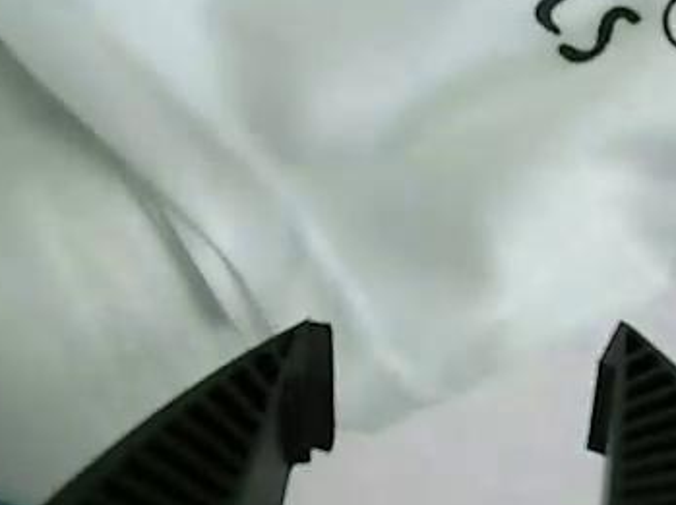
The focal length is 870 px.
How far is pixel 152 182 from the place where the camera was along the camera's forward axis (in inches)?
6.45

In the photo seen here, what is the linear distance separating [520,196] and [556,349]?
0.04 metres

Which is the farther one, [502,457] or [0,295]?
[502,457]

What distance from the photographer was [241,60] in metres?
0.15

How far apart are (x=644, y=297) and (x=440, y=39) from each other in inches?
2.90

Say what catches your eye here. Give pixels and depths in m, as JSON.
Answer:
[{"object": "white shirt", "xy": [396, 91], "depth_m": 0.156}]

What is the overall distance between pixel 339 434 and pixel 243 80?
0.290ft

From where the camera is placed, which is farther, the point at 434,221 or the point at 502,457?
the point at 502,457

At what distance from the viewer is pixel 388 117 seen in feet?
0.52

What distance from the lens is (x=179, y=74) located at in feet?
0.50

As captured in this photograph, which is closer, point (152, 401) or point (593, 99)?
point (593, 99)

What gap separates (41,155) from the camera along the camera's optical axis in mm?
160

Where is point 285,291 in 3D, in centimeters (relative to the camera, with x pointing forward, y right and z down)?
(17.9, -1.1, 0.8)

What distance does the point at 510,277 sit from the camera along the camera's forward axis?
179 millimetres

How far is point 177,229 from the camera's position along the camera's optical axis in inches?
6.68

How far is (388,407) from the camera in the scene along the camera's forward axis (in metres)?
0.20

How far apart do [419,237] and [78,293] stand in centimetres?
6.8

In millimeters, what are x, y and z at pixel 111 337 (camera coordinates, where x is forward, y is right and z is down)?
(183, -47, 17)
